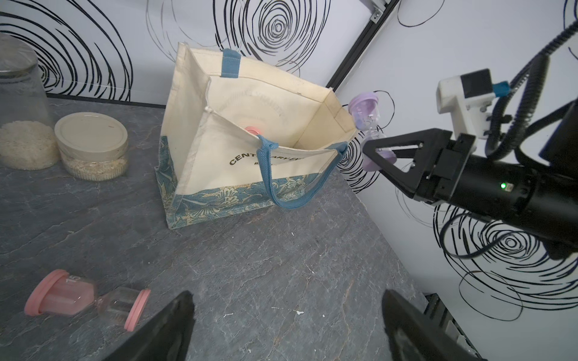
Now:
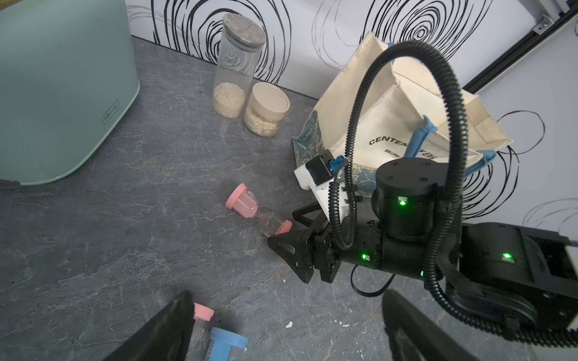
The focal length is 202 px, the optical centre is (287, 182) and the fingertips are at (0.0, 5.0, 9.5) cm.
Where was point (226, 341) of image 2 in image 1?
out of view
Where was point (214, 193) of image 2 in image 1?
[12, 298]
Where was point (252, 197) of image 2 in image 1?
[76, 282]
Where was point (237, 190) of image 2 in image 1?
[41, 285]
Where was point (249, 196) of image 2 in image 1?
[68, 285]
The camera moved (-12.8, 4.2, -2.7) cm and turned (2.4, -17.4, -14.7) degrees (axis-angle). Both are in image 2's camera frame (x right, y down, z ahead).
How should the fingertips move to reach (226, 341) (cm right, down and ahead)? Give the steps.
Same point in image 1: out of view, so can't triangulate
Estimated depth ≈ 21.2 cm
Right of the camera ≈ -6.4 cm
Down from the camera ≈ 15.7 cm
Offset = (right, down, depth) − fingertips = (-6.4, 15.7, 21.2) − (0.0, 5.0, 9.5) = (-6.4, 10.7, 11.7) cm
Would the fingertips close on that exact spot? no
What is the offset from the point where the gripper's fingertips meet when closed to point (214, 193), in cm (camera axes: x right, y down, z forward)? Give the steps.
Same point in image 1: (12, 298)
Lens distortion: small
With the camera's turn undone = (12, 298) rotated by (-2.4, 17.4, 14.7) degrees = (122, 227)
Disparity in x = 122 − 214 = -92 px
Pixels from centre = 122 − 287 = -165 px
Depth = (focal length × move right − pixels from centre × move ahead) ÷ disparity = (202 × (-12.8) − (-165) × (-2.7)) ÷ (-92) = (-2585.6 − 445.5) ÷ (-92) = -3031.1 ÷ (-92) = 32.9 cm
Right of the camera ≈ -11.8 cm
Down from the camera ≈ 1.7 cm
Offset = (right, down, depth) − fingertips = (-11.8, 1.7, 32.9) − (0.0, 5.0, 9.5) = (-11.8, -3.3, 23.4) cm
Would the fingertips close on that exact spot? no
